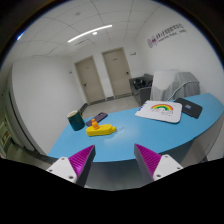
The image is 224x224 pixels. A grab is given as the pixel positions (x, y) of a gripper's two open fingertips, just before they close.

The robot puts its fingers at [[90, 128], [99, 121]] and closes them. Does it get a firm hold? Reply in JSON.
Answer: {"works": true}

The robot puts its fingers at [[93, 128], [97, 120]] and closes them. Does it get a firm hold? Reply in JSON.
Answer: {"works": true}

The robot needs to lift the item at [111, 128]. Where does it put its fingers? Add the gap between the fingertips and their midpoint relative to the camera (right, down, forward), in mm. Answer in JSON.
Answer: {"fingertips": [[90, 124], [100, 124]], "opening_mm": 63, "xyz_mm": [-90, 66, 464]}

